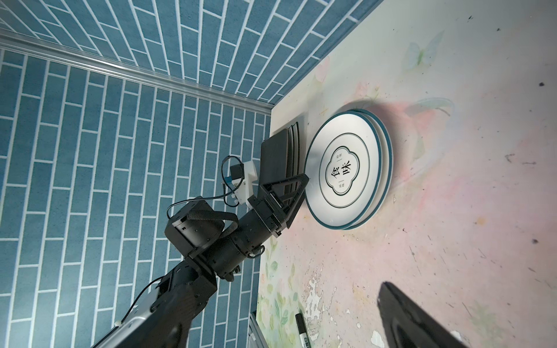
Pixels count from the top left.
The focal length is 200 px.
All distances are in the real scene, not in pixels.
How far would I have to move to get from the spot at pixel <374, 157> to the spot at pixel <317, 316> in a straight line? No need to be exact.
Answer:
Roughly 12 inches
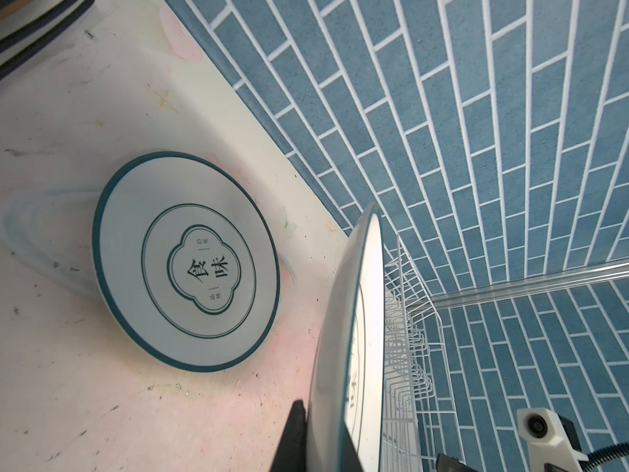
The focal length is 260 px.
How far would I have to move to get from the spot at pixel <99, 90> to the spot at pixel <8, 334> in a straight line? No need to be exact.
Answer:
Roughly 7 inches
